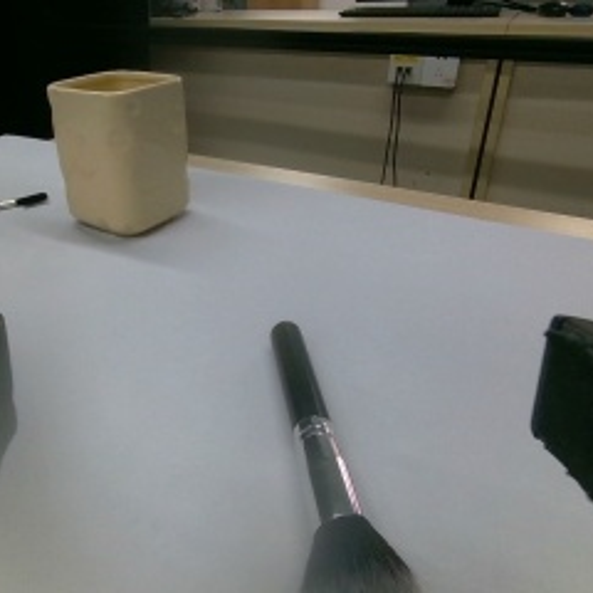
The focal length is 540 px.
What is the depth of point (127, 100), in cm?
36.1
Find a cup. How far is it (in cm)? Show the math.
Pixel: (122, 149)
Edges: (59, 158), (185, 149)
Apparent size = sqrt((185 - 59)**2 + (158 - 149)**2) = 126 px
Real size ~ 9.5 cm
Depth = focal length * real size / apparent size = 540 * 9.5 / 126 = 40.7 cm
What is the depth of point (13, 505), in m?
0.207
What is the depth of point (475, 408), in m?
0.245
